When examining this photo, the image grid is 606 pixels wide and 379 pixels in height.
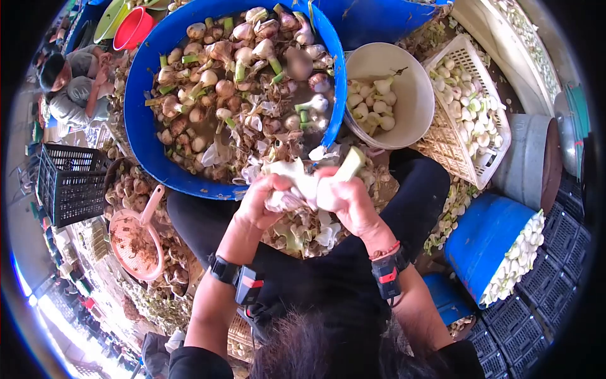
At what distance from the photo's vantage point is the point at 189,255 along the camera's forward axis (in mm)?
492

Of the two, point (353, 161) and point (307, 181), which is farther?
point (307, 181)

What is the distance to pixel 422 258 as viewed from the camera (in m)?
0.93

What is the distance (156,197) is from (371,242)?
50.2cm

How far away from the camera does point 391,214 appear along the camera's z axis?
42.2 cm

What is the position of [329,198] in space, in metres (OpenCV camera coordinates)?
(0.038, 0.022, 0.262)

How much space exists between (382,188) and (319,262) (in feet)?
1.88

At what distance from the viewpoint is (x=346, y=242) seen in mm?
436

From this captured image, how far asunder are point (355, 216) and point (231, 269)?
8.19 inches

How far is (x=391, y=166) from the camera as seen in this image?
22.62 inches

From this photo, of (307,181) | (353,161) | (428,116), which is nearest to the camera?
(353,161)

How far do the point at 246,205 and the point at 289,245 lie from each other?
1.189ft

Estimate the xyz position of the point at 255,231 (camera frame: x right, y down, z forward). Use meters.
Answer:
(-0.073, 0.076, 0.292)

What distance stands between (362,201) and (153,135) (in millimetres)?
644

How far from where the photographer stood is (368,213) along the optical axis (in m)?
0.27

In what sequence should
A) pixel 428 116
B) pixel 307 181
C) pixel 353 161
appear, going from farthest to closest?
pixel 428 116
pixel 307 181
pixel 353 161

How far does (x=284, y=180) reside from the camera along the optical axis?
0.28m

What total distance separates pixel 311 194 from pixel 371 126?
0.58m

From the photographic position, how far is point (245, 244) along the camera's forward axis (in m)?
0.29

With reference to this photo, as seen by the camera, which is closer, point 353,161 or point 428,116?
point 353,161

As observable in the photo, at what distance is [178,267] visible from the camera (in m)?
0.55

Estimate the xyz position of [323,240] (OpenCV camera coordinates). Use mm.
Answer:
(63, 165, 538)
